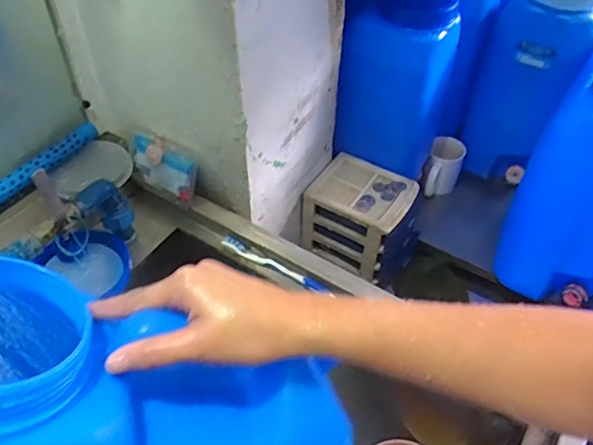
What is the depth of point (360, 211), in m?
0.880
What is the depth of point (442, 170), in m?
1.056
